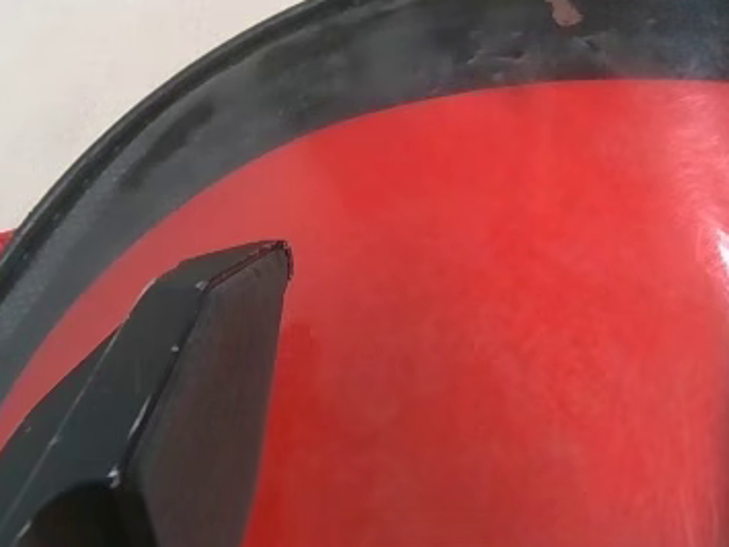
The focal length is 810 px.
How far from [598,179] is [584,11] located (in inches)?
1.30

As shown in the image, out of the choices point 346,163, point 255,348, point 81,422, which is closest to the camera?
point 81,422

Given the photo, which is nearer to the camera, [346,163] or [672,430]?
[672,430]

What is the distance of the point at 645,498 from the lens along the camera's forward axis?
0.311 feet

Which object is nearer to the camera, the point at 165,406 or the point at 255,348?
the point at 165,406

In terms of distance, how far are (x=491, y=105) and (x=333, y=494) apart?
0.067 m

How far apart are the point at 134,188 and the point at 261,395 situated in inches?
2.22

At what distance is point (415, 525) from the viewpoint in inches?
3.94

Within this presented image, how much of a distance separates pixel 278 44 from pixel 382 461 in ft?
0.253

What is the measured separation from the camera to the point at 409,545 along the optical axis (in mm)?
99

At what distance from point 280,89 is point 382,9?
0.023 m

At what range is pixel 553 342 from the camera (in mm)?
108

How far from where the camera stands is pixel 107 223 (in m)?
0.137

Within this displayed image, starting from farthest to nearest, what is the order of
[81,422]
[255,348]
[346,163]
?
[346,163] → [255,348] → [81,422]

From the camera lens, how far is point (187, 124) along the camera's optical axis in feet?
0.469

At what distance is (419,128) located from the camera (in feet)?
0.442

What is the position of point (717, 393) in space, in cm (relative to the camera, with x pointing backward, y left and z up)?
(-9.8, -4.4, -1.5)

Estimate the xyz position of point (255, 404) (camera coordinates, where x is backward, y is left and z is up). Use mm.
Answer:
(-95, 12, -14)

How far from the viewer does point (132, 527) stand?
65 millimetres

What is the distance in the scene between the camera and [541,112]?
5.11 inches

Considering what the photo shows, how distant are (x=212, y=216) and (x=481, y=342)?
51 mm

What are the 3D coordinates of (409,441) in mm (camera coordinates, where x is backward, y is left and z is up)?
(-105, -6, -21)

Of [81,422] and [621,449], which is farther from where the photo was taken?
[621,449]
